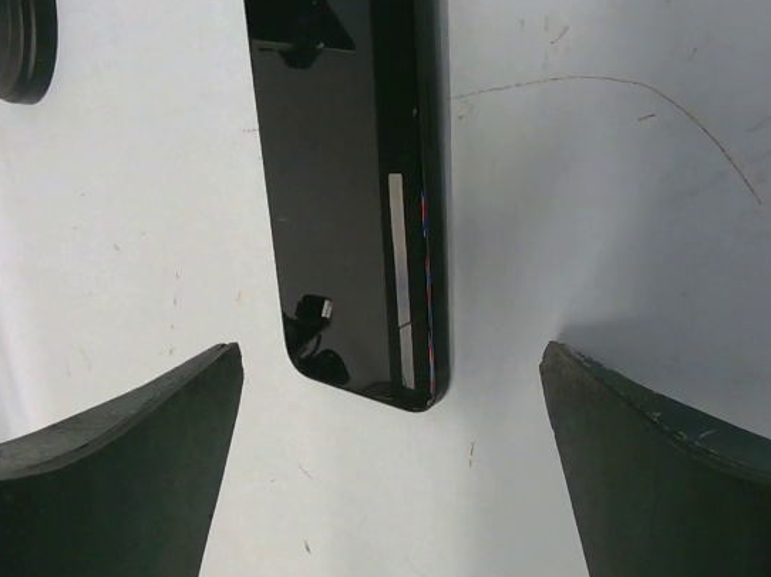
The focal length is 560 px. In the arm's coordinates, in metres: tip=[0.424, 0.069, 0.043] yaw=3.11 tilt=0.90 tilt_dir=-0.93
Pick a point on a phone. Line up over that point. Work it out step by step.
Phone: pixel (347, 188)
Spot straight below the gripper: (441, 332)
Gap right in the image ≈ -0.033 m
Gap up in the image ≈ 0.042 m
Image right, in the arm's axes = (cos(yaw), sin(yaw)) = (cos(3.11), sin(3.11)) = (-1.000, 0.032)
Image up, in the arm's axes = (-sin(yaw), cos(yaw)) = (-0.032, -1.000)
Move = gap right × image right + gap up × image up = -0.033 × (-1.000, 0.032) + 0.042 × (-0.032, -1.000) = (0.032, -0.043) m
Target = tip + move = (0.424, 0.069) + (0.032, -0.043) = (0.456, 0.026) m
Length of the move = √(0.032² + (-0.043)²) = 0.054 m
Lined up to begin with (within 0.02 m)? 0.054 ≥ 0.02, so no
